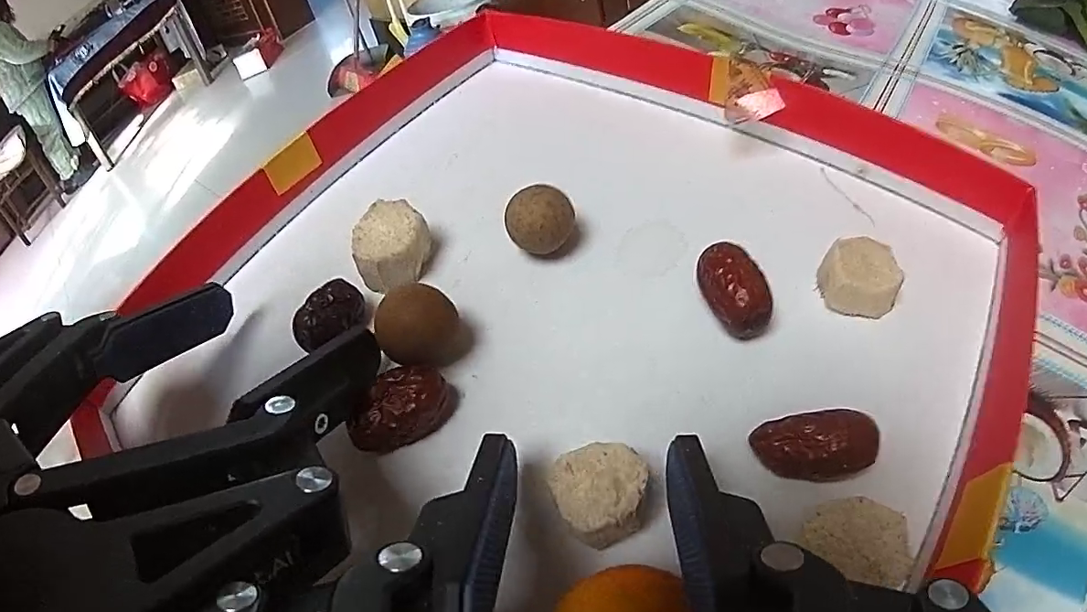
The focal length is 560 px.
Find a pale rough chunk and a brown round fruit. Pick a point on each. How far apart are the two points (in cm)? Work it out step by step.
Pale rough chunk: at (858, 277), depth ≈ 15.0 cm
Brown round fruit: at (416, 323), depth ≈ 14.5 cm
Gap in the image plane ≈ 12.4 cm
Depth gap = 15.0 − 14.5 = 0.5 cm
Straight-line distance = √(gap in the image plane² + depth gap²) = √(12.4² + 0.5²) = 12.4 cm
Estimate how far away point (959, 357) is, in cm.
14.4
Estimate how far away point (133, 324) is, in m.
0.13
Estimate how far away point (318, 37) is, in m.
2.66
